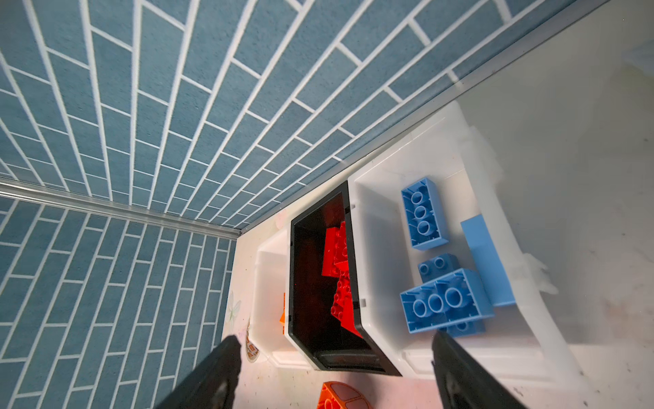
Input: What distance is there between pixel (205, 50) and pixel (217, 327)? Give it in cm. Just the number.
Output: 72.7
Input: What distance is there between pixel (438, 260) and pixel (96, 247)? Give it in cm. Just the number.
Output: 81.3
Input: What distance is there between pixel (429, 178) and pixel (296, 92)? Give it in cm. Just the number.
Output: 19.8
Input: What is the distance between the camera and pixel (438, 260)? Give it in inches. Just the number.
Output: 8.5
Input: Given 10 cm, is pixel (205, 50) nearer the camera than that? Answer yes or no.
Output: no
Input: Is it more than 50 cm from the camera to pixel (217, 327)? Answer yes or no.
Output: yes
